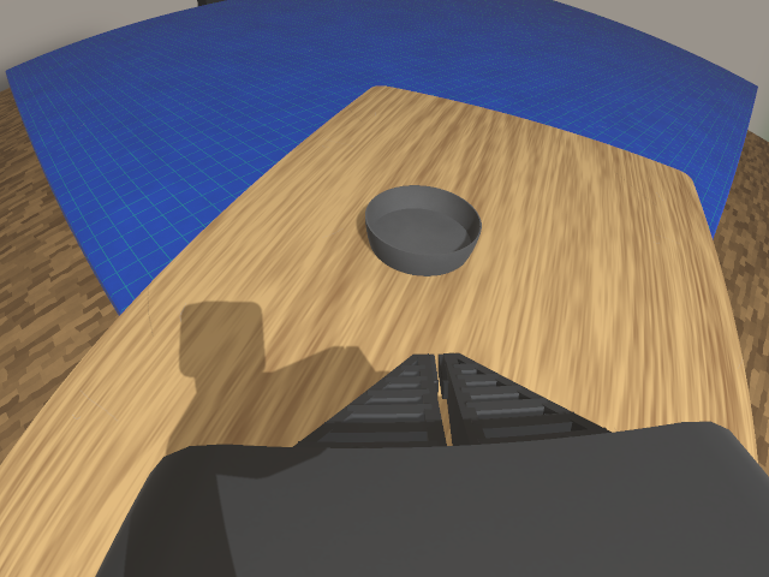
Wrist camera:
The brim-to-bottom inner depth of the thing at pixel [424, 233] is 0.7 in.
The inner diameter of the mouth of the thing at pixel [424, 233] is 3.1 in.
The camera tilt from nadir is 45°.
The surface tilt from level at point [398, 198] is 80°.
